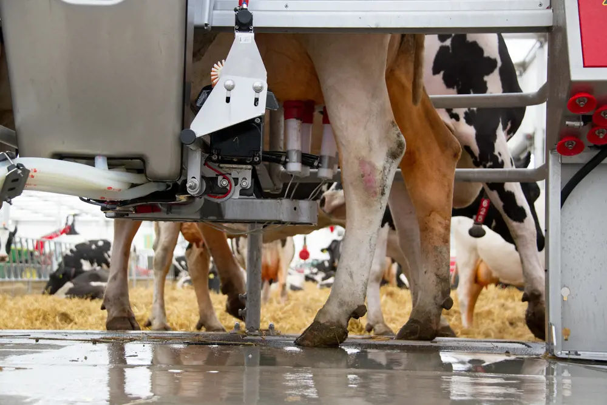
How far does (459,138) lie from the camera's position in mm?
6172

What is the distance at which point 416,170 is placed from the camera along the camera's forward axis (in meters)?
4.12

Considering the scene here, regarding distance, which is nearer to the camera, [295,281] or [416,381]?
[416,381]

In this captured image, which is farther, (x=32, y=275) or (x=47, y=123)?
(x=32, y=275)

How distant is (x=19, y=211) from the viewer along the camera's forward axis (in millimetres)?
22875

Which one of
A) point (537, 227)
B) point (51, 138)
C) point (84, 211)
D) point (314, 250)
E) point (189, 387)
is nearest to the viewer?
point (189, 387)

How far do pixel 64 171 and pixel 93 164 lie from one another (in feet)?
0.62

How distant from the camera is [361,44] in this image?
3.00 metres

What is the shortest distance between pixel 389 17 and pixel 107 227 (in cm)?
2118

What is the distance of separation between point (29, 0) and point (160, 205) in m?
0.95

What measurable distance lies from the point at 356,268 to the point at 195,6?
1084 mm

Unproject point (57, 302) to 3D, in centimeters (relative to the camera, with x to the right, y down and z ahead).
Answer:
(-266, 108, 884)

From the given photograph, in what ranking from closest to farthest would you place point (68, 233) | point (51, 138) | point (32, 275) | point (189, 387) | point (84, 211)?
point (189, 387) → point (51, 138) → point (32, 275) → point (68, 233) → point (84, 211)

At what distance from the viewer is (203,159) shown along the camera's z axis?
274cm

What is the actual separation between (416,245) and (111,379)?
150 inches

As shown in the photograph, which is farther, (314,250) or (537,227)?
(314,250)

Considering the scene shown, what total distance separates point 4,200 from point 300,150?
4.37 feet

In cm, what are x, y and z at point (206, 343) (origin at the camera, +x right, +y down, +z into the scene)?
(-38, 55, 317)

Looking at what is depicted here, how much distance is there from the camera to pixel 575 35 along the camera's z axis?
100 inches

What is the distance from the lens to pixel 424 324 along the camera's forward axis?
3.70 m

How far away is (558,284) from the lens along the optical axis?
2.85 meters

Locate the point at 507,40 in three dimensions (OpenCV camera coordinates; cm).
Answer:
(396, -314, 1585)

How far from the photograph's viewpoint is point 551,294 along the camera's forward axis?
9.31 ft
